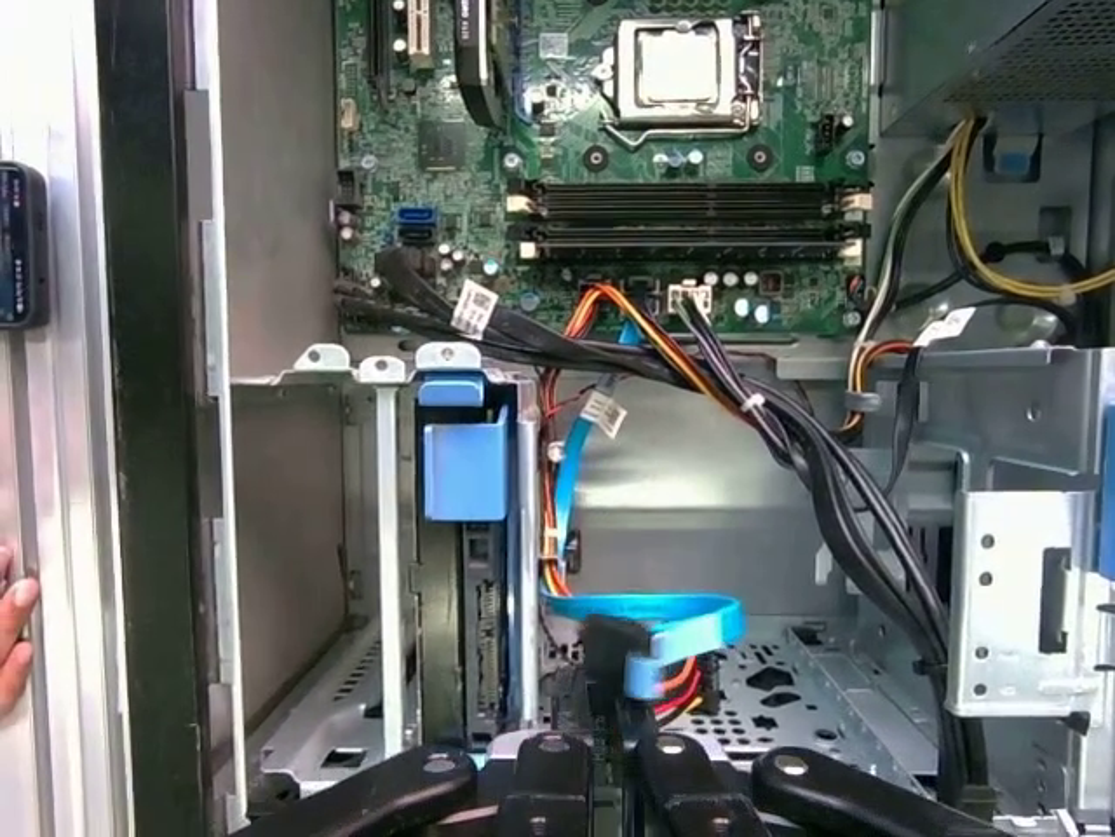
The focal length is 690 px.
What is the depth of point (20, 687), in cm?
35.9
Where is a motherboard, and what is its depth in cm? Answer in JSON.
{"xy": [664, 149], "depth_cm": 31.4}
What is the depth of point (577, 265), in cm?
31.7
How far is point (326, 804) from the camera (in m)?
0.096
